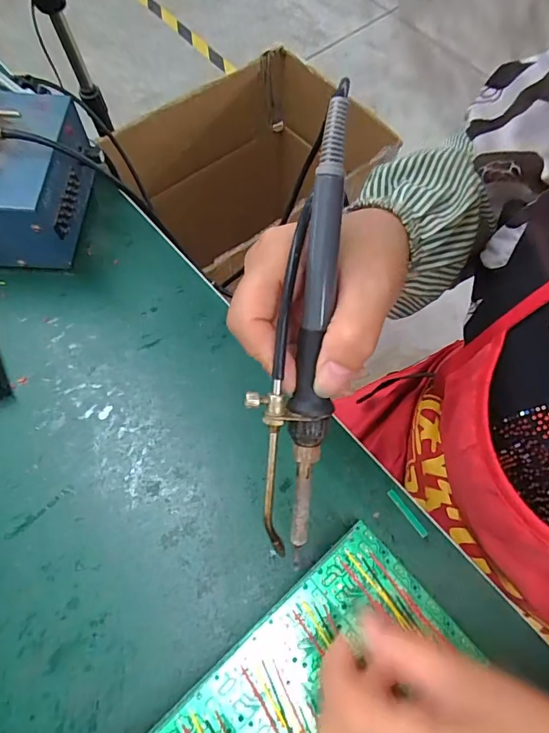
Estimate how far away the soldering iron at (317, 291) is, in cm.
20.9
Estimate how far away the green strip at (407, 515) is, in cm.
30.8
